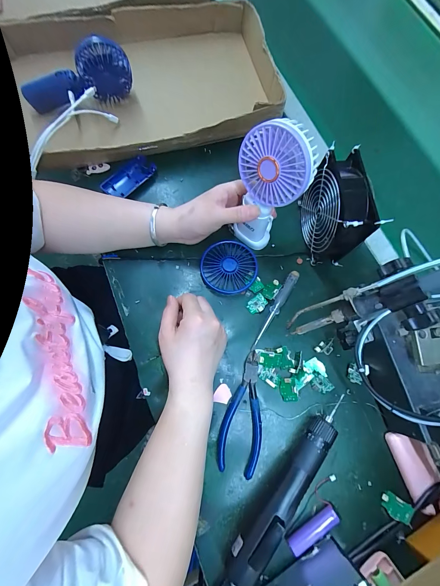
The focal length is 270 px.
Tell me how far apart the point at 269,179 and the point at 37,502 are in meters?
0.364

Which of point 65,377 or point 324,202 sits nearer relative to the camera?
point 65,377

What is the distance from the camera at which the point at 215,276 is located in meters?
0.412

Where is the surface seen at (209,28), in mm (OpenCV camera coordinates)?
(-20, -531, 532)

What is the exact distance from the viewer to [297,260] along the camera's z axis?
1.413 feet

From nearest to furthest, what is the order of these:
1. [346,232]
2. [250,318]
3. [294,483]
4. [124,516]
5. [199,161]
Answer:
[124,516]
[294,483]
[346,232]
[250,318]
[199,161]

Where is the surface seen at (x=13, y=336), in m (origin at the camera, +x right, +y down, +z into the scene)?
(-0.185, 0.039, 0.238)

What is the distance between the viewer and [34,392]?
237mm

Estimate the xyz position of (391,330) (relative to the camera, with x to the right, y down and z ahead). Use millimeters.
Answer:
(214, 47, 332)

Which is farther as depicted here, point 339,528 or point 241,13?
point 241,13

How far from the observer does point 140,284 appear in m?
0.407

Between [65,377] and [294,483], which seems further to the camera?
[294,483]

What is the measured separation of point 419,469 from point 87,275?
2.106 feet

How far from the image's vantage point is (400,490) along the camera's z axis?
339mm

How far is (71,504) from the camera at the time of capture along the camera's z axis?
231mm

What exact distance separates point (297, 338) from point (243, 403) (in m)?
0.122

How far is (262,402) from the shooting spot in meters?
0.367

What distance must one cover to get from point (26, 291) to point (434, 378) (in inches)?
17.91

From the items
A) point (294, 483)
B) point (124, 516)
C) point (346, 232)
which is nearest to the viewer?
point (124, 516)

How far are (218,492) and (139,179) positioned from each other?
1.571 feet

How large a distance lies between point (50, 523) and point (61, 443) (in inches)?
2.15

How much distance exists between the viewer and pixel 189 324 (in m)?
0.319

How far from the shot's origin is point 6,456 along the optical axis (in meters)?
0.198
